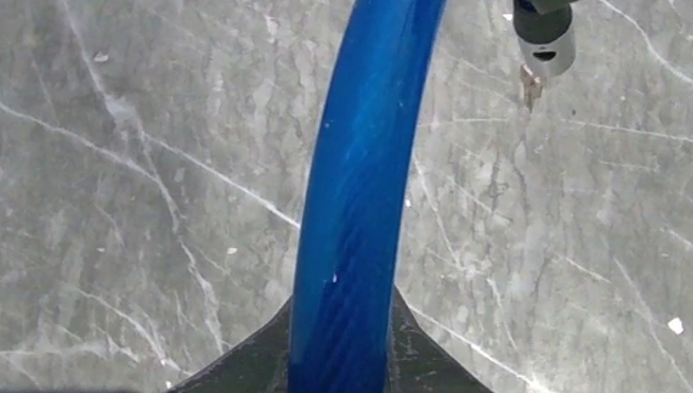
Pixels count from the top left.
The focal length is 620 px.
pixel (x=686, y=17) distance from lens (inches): 15.4
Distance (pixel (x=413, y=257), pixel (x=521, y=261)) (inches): 2.6
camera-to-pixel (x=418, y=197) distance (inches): 14.7
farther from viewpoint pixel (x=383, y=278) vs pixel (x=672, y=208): pixel (x=672, y=208)
